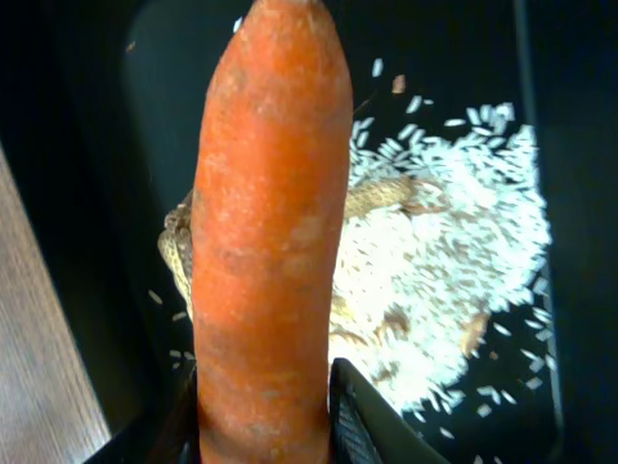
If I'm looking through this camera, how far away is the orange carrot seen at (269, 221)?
Around 6.8 centimeters
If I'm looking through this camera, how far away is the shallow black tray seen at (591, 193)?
Around 16.0 centimeters
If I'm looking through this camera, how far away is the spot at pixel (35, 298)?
Around 16.1 centimeters
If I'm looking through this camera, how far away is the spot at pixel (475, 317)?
Around 18.0 centimeters
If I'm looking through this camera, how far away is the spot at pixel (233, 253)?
Around 6.9 centimeters
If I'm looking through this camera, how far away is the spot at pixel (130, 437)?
Around 5.9 centimeters
